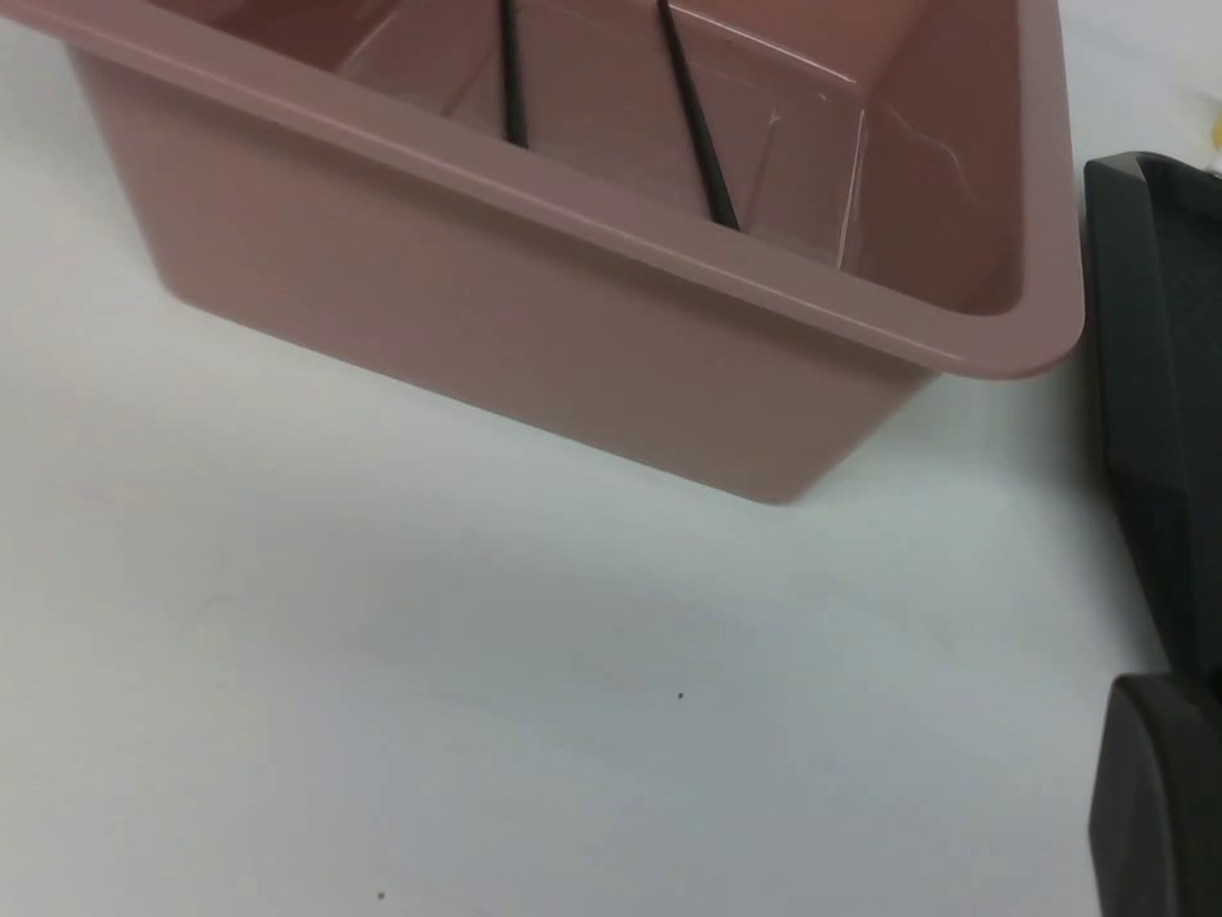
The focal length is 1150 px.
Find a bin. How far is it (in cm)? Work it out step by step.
Pixel: (504, 306)
Edges: (149, 252), (1077, 252)
Apparent span = 1077 − 149 = 928 px
Actual span ≈ 19.8 cm
Distance = focal length × actual span ÷ apparent span = 1150 × 19.8 ÷ 928 = 24.5 cm
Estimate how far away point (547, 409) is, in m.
0.272
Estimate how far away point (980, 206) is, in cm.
27.9
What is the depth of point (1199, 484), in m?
0.355
